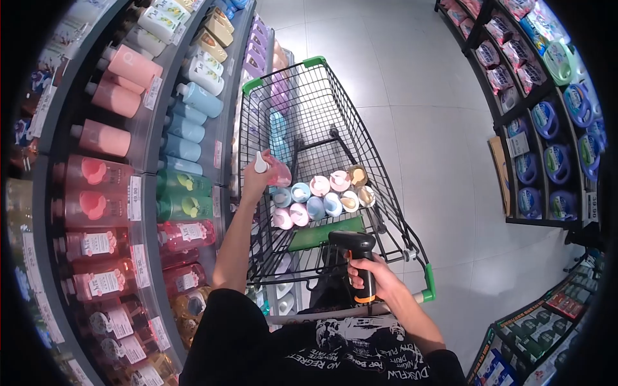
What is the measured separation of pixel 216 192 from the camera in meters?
0.616

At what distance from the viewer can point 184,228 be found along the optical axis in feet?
1.653

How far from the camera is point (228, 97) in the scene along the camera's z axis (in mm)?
671

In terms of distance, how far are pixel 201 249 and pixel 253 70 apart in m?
0.920

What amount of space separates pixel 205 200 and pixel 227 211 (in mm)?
91

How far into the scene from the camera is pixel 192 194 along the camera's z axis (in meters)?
0.553

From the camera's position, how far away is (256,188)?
0.459 meters

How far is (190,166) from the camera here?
61.3cm

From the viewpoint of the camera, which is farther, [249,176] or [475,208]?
[475,208]

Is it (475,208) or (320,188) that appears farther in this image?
(475,208)

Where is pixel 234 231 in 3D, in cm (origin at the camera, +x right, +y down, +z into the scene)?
(-16.6, 7.8, 40.8)

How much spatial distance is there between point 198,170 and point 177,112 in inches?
9.36

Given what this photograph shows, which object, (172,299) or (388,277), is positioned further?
(172,299)

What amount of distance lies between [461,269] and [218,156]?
63.78 inches

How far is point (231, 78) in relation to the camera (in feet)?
2.220

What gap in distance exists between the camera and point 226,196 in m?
0.662

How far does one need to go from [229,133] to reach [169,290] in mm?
605

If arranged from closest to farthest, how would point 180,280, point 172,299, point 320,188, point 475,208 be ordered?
point 172,299, point 180,280, point 320,188, point 475,208

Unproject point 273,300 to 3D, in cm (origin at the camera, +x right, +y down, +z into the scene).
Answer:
(-19.5, 56.1, 93.4)

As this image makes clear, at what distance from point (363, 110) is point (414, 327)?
1.425 metres

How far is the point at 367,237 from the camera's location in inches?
14.91

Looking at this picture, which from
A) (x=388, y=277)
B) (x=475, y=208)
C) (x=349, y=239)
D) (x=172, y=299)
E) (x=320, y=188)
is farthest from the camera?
(x=475, y=208)

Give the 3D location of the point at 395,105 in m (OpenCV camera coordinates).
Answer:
(0.626, -0.665, 1.246)
